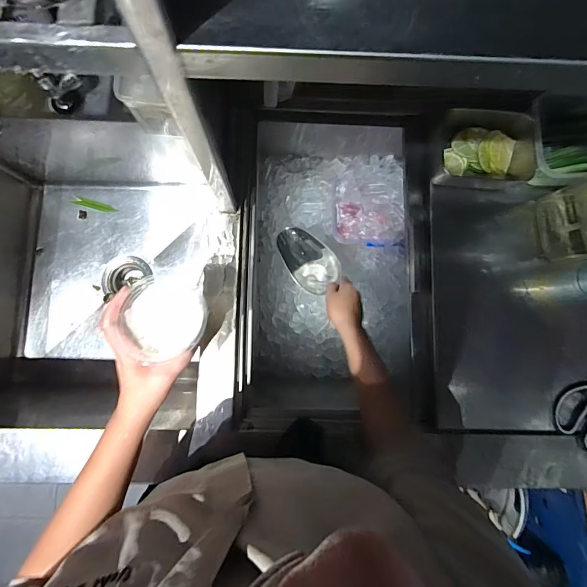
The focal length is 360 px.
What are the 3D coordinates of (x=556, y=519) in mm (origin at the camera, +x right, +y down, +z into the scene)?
(517, 437, 789)

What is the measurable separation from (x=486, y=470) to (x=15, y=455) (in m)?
0.653

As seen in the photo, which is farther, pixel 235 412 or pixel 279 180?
pixel 279 180

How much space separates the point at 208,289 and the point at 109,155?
1.766 ft

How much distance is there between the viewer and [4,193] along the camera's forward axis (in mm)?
705

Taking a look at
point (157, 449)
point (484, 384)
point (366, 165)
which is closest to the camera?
point (157, 449)

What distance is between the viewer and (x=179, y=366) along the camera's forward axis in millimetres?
399

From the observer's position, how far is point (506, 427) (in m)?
0.567

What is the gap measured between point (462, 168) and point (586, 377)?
356 millimetres

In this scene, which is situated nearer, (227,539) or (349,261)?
(227,539)

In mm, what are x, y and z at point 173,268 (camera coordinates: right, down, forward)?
(-283, -65, 843)

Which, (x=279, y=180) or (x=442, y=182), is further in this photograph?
(x=279, y=180)

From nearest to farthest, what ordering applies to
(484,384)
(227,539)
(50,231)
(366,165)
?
(227,539), (484,384), (366,165), (50,231)

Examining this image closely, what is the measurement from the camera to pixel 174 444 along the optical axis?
521 millimetres

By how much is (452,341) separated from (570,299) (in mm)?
194

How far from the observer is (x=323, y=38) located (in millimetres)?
187

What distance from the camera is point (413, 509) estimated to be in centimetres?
30.2

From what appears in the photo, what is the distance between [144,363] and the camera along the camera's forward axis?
0.384m

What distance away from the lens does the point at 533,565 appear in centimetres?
76.6

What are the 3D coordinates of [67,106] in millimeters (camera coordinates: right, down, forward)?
(-352, -292, 524)

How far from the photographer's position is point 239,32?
18.1 cm

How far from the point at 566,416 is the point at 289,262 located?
1.565 ft

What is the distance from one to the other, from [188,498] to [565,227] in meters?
0.600
